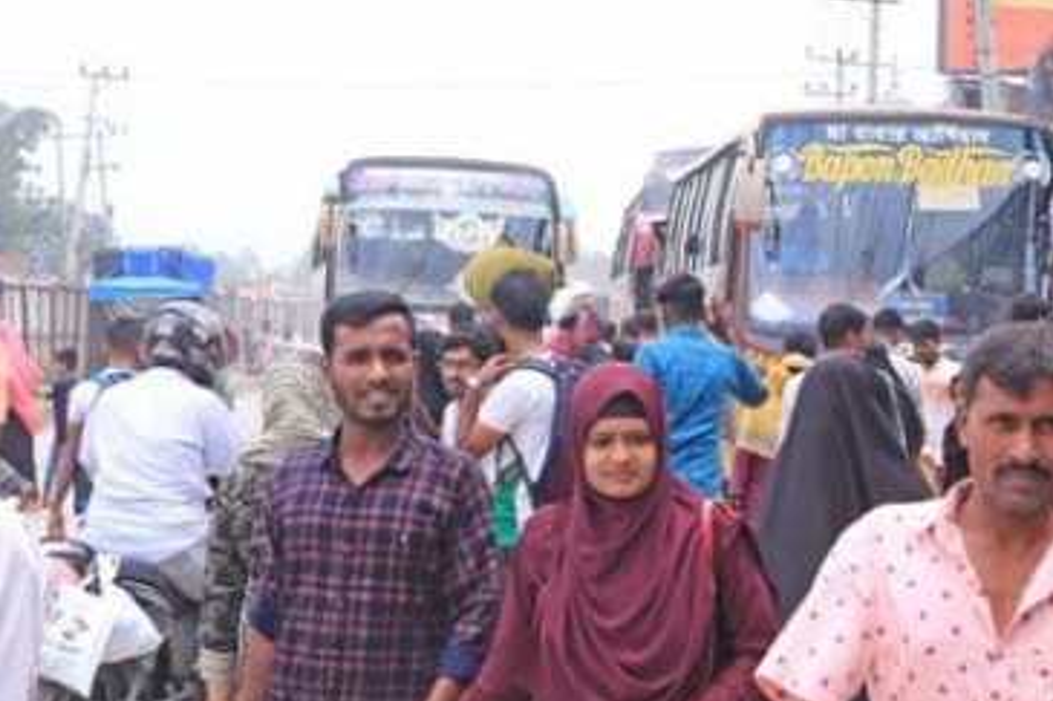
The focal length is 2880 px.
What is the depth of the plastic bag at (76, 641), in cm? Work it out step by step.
Edges: (88, 589), (60, 688)
True size ≈ 33.6 cm
Apparent size = √((88 − 60)² + (688 − 589)²) = 103 px
Distance = focal length × true size ÷ apparent size = 2880 × 33.6 ÷ 103 = 939.5 cm
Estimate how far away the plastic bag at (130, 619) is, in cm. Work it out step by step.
Edges: (115, 585), (115, 664)
True size ≈ 26.2 cm
Apparent size = 664 − 585 = 79 px
Distance = focal length × true size ÷ apparent size = 2880 × 26.2 ÷ 79 = 955.1 cm
